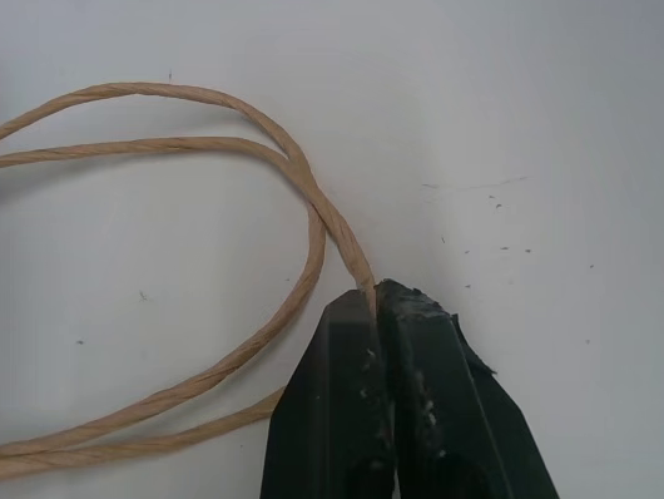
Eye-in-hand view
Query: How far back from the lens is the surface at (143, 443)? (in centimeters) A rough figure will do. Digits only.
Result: 10
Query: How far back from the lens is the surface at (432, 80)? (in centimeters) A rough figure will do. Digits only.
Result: 13
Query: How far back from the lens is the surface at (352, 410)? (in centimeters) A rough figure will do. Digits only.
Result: 6
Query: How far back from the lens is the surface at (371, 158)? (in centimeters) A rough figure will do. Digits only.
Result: 12
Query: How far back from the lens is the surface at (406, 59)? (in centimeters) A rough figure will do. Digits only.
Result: 13
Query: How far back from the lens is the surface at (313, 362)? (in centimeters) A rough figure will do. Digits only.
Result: 7
